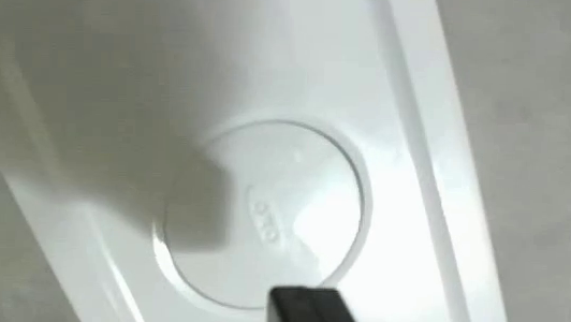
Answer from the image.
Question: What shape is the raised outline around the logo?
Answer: A circle

Question: Need depth of the white lid near (x=235, y=104) from the camera. [cm]
Answer: It's about 19 cm away.

Question: How much farther from the camera is the point at (x=529, y=101) than the point at (x=250, y=72)? [cm]
Answer: 21 cm, approximately.

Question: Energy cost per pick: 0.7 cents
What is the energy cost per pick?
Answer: The energy cost per pick is 0.7 cents.

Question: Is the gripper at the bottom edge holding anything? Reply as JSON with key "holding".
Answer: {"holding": "unclear"}

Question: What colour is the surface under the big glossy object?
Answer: Grey

Question: Where along the depth axis is the point at (x=55, y=144), counting from the camera? [cm]
Answer: Looks like 18 cm.

